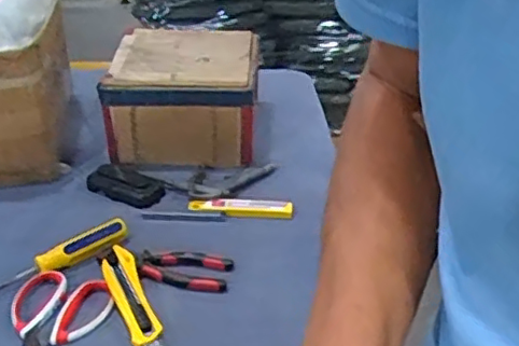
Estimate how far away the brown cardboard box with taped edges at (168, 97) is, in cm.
99.9
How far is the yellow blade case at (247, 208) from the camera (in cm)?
86.1
